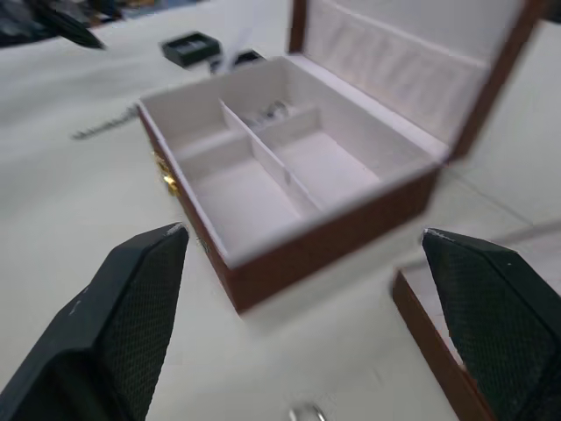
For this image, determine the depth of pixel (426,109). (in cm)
26.7 centimeters.
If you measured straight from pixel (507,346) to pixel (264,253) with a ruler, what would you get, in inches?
5.7 inches.
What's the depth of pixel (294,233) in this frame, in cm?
20.6 centimeters.
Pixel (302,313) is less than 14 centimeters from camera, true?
No.
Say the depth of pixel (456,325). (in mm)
86 millimeters.
